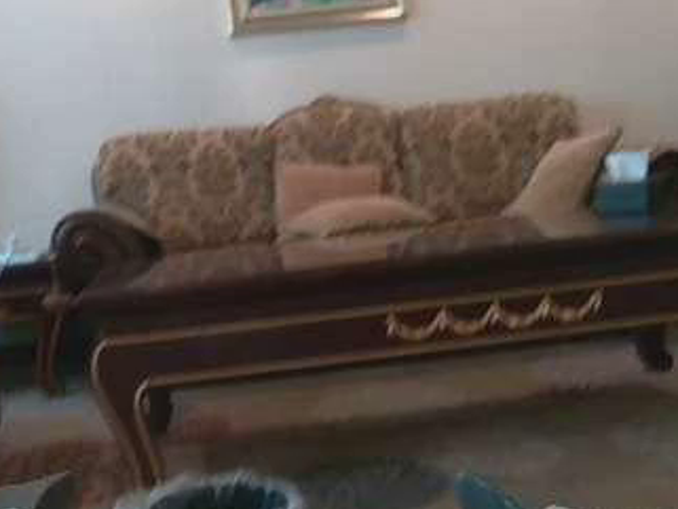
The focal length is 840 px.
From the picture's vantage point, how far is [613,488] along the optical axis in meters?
1.779

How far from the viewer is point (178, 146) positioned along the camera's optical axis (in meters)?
3.553

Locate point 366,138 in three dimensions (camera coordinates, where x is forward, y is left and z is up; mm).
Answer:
(3701, -107, 503)

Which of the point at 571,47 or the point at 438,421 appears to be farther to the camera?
the point at 571,47

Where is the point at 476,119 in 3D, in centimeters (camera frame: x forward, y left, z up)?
(376.7, -58.1, 58.5)

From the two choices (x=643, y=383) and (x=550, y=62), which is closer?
(x=643, y=383)

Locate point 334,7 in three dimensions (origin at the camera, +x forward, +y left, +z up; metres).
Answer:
(3.933, 0.032, 1.140)

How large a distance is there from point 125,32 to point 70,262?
1.385m

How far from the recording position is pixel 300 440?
2252 millimetres

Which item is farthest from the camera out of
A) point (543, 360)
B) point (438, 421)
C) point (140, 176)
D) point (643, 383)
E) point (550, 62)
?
point (550, 62)

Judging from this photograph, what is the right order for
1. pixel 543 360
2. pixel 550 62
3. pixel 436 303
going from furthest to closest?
pixel 550 62, pixel 543 360, pixel 436 303

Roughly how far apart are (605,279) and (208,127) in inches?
86.66

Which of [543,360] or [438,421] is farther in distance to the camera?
[543,360]

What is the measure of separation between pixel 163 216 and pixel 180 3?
1.041 metres

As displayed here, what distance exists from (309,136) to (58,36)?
1.246 meters

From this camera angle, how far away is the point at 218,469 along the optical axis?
204.7 centimetres

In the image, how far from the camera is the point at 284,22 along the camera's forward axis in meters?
3.893

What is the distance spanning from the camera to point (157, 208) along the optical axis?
3.486 m

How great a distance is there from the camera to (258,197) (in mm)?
3566

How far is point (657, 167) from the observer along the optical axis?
311.1cm

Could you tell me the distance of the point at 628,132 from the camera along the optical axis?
4149 mm

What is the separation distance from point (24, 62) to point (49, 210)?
26.94 inches

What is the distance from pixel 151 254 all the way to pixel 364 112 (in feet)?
4.194
